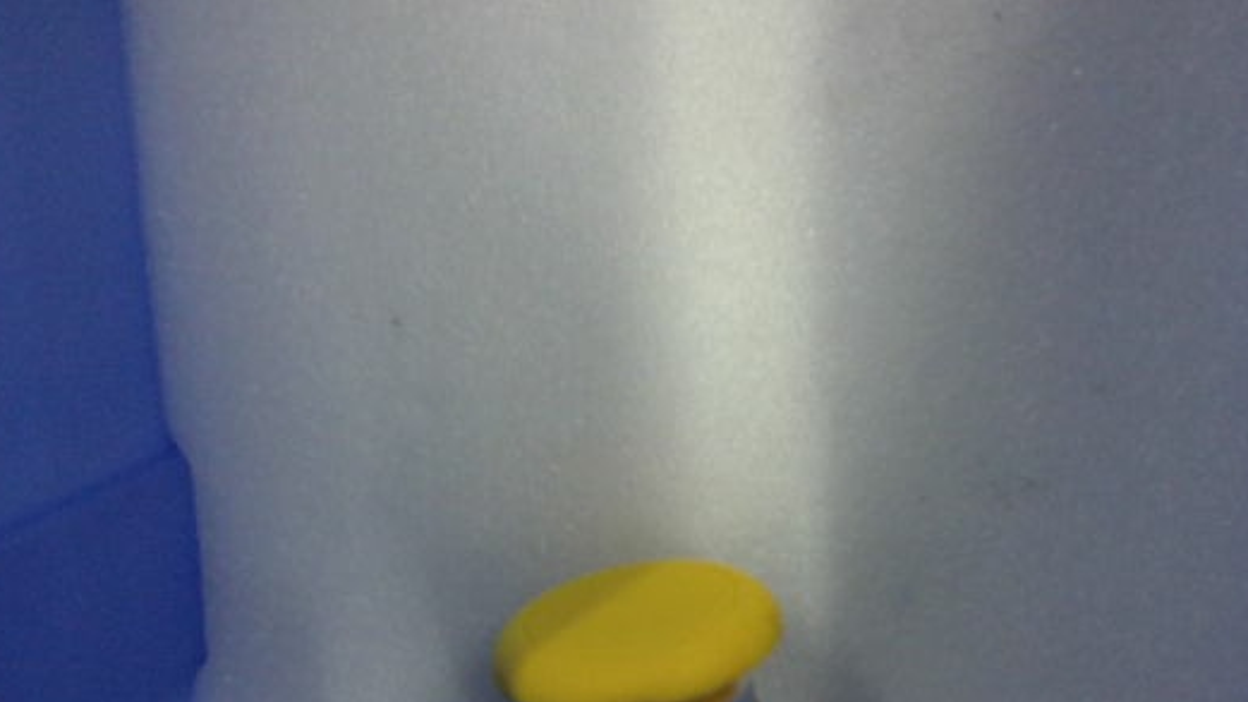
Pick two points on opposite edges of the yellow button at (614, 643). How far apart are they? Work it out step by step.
Actual size: about 3.8 cm
Opposite edges: (497, 661), (779, 618)
Size in pixels = sqrt((779 - 497)^2 + (661 - 618)^2) = 285 px
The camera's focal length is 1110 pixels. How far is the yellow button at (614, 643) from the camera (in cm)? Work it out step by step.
Depth = focal length * actual size / size in pixels = 1110 * 3.8 / 285 = 14.8 cm
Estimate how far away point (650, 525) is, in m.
0.17
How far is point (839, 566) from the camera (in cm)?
16.9
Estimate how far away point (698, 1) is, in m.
0.15
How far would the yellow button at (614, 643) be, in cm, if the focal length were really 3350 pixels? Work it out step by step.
Depth = focal length * actual size / size in pixels = 3350 * 3.8 / 285 = 44.7 cm
